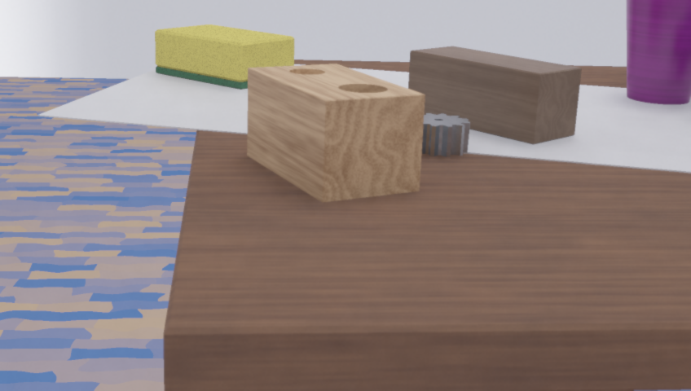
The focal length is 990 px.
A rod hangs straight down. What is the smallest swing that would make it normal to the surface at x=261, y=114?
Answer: about 90 deg
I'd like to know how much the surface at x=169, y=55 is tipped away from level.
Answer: about 90 deg
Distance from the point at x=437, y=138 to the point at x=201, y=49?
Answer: about 11 inches
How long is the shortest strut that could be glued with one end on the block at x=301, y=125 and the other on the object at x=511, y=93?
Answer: about 4 inches
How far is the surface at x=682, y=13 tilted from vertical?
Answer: about 7 deg
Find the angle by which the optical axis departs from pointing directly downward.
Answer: about 73 deg
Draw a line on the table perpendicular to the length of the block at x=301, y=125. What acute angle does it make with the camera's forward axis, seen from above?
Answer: about 62 deg
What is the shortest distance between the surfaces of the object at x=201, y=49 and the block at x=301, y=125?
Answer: about 8 inches
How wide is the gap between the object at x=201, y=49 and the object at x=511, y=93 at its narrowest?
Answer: about 6 inches
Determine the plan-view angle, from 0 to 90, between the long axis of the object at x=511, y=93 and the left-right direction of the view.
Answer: about 47 deg
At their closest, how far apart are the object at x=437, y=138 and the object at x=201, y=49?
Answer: about 8 inches
